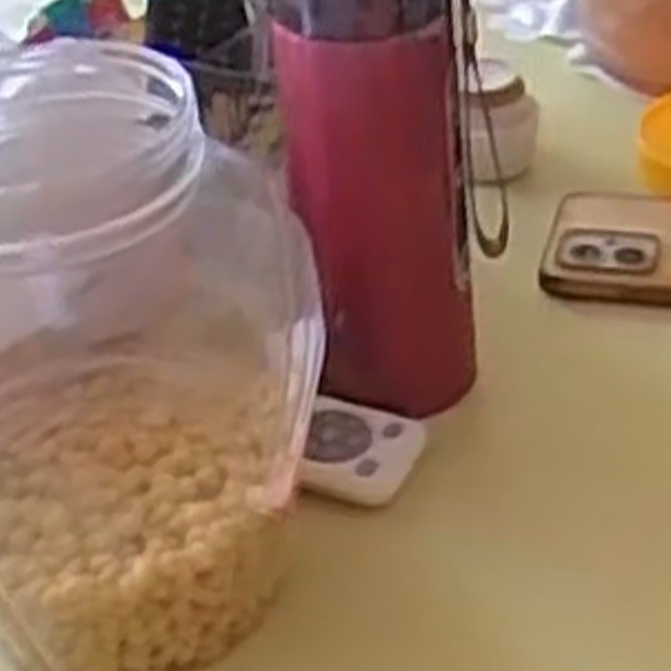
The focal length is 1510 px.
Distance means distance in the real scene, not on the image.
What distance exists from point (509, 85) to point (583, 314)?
0.140 m

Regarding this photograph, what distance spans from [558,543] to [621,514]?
1.11 inches

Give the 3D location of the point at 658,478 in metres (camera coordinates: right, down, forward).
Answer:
(0.118, 0.052, 0.559)

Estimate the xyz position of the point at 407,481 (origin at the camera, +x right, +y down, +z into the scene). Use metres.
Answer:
(0.026, 0.052, 0.551)

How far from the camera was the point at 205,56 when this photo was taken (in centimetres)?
64.7

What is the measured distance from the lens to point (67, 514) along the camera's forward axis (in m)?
0.496

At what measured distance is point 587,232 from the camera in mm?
660

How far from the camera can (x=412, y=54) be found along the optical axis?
51.3cm

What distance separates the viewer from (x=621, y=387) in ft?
1.959

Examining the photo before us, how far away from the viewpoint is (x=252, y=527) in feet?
1.529

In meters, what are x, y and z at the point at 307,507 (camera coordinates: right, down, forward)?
(-0.010, 0.061, 0.546)

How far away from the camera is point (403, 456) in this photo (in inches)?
22.01

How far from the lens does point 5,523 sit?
1.616 feet

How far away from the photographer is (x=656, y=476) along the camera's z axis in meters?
0.560

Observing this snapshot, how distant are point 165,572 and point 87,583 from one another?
2.6 cm
